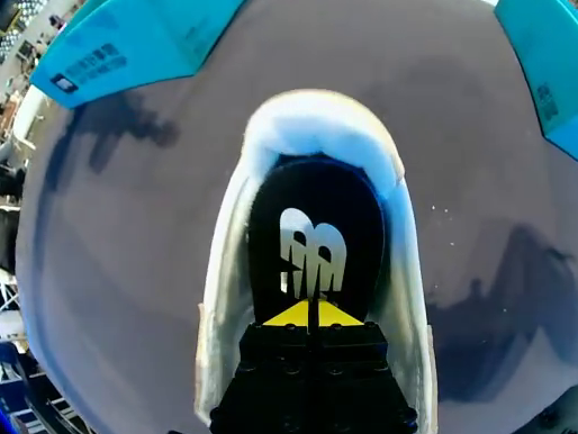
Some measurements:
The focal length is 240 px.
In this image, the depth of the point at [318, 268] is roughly 11 cm.
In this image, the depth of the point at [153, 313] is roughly 18 cm.
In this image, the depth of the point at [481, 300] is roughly 14 cm.
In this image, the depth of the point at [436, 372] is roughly 14 cm.
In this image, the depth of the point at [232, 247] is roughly 10 cm.
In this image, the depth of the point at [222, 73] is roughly 21 cm.
